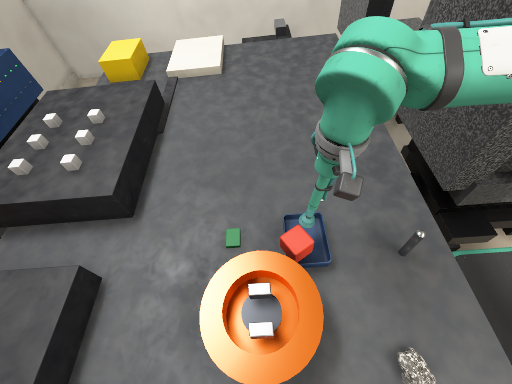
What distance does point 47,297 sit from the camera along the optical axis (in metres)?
0.456

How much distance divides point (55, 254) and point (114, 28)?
8.227 ft

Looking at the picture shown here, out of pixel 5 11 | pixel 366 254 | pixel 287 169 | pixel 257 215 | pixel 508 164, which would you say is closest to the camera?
pixel 366 254

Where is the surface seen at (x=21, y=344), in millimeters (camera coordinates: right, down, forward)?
(-386, 251, 413)

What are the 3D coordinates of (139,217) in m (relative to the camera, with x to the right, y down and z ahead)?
(-0.297, 0.065, 0.640)

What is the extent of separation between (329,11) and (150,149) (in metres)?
2.327

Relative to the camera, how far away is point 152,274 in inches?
21.56

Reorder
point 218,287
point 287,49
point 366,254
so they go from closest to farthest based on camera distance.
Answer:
point 218,287 < point 366,254 < point 287,49

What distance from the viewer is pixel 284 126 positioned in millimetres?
799

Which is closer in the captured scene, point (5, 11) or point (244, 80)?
point (244, 80)

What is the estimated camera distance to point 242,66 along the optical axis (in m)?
1.045

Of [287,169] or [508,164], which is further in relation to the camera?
[508,164]

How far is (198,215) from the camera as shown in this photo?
628mm

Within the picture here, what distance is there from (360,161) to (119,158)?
2.073 feet

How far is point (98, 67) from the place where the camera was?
2577 mm

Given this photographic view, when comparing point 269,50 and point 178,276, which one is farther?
point 269,50

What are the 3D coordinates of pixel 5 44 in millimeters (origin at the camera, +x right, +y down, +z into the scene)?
(-1939, -1141, 1940)

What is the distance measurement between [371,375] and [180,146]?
0.720 m

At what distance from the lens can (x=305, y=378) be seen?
419 mm

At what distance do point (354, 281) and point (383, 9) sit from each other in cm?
132.6

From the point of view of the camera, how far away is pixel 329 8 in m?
2.237

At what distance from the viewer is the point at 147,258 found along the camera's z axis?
571 millimetres

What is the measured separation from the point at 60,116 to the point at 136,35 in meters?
2.084
